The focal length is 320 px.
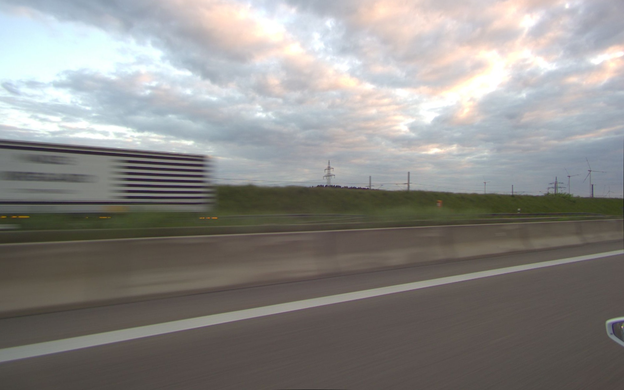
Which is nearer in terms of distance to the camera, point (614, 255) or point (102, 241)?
point (102, 241)

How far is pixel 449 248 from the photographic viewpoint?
7.83 meters

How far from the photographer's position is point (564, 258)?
8.50 metres

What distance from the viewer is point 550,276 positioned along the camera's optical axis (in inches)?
253

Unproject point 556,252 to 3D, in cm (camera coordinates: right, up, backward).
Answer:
(710, -156, -939)

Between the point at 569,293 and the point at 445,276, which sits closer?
the point at 569,293

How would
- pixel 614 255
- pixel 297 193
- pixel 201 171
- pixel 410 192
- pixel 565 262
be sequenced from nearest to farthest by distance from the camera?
1. pixel 565 262
2. pixel 614 255
3. pixel 201 171
4. pixel 297 193
5. pixel 410 192

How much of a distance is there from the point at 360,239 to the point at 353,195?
30202mm

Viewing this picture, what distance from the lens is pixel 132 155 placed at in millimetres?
15080

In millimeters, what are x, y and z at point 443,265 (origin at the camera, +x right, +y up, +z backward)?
(2948, -1487, -7300)

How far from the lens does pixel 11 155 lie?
510 inches

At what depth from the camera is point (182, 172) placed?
53.0 ft

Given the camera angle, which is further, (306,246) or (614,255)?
(614,255)

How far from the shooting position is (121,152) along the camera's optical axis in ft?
48.9

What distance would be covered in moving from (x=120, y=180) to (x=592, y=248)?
1866 cm

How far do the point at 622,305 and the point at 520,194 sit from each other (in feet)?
199

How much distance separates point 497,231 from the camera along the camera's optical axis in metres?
9.00

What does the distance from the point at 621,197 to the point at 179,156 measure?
335 ft

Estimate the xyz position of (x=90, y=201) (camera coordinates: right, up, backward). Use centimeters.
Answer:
(-996, -16, -1423)

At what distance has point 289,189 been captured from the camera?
33.1m

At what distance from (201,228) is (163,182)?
1101 centimetres

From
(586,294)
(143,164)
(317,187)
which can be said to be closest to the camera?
(586,294)

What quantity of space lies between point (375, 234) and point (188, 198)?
1216 centimetres
